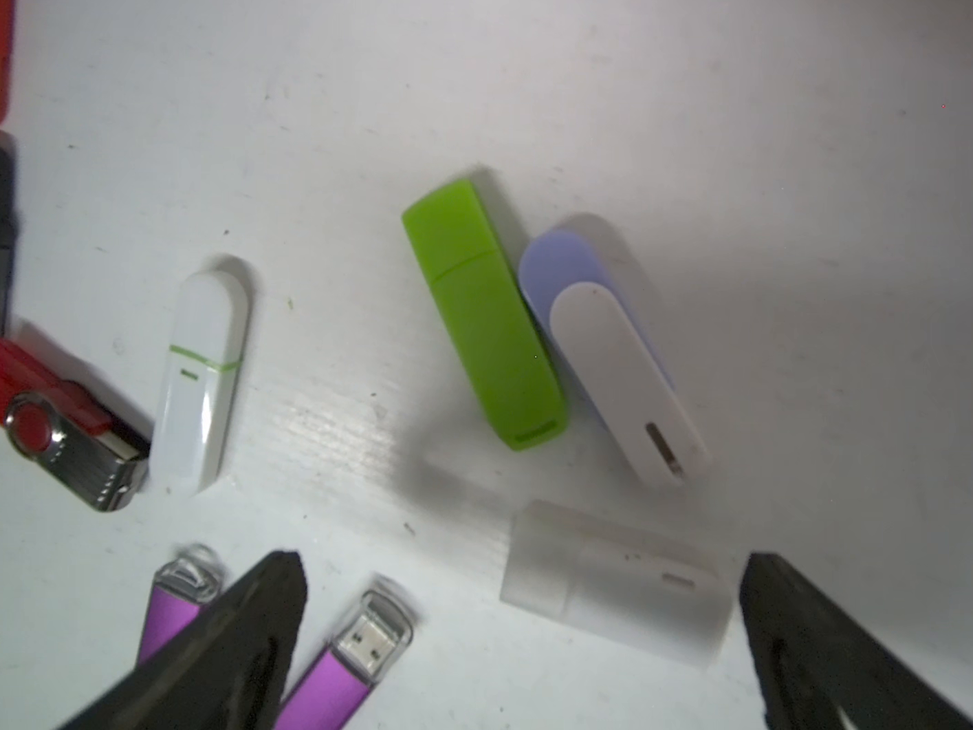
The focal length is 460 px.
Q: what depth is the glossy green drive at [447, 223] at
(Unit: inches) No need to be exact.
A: 4 in or so.
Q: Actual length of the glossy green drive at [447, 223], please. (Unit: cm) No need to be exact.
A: 6 cm.
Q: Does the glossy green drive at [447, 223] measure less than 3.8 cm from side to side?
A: yes
